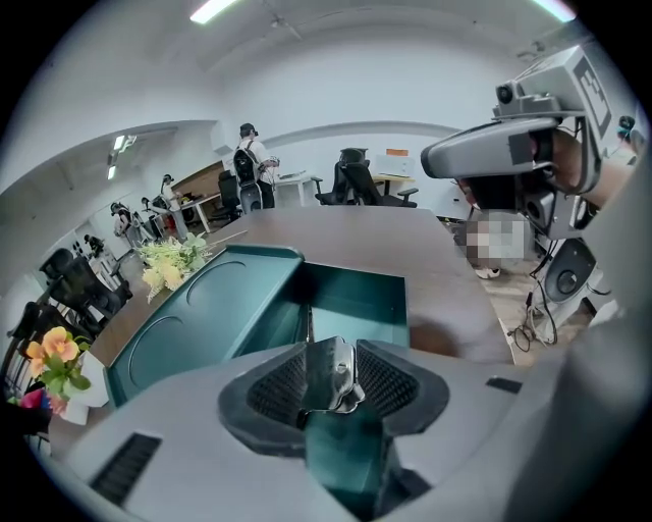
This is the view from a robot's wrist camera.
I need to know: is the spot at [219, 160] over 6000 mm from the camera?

nope

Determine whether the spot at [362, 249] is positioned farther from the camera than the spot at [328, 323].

yep

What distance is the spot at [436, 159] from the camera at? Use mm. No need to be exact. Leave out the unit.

82

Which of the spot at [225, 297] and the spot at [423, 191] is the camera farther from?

spot at [423, 191]

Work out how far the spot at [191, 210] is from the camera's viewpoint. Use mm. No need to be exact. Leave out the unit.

3447

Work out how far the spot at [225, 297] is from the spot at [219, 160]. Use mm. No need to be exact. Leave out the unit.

3775

